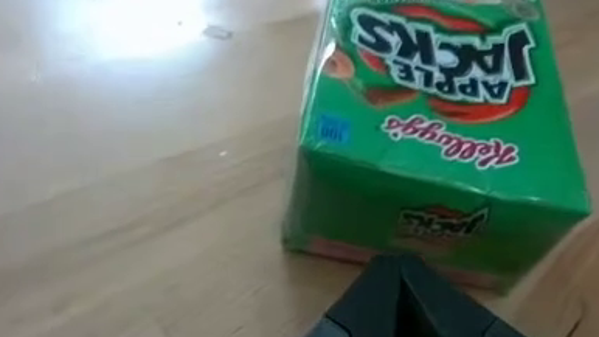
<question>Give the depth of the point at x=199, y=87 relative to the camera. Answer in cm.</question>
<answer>18.1 centimeters.</answer>
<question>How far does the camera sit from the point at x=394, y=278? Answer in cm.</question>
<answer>8.8 centimeters.</answer>
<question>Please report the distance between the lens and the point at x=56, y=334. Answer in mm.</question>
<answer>123 millimeters.</answer>
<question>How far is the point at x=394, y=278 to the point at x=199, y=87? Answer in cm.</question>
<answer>11.6 centimeters.</answer>
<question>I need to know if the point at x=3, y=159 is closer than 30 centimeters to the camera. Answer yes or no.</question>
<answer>Yes.</answer>
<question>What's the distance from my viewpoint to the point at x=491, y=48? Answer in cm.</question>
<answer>14.4 centimeters.</answer>
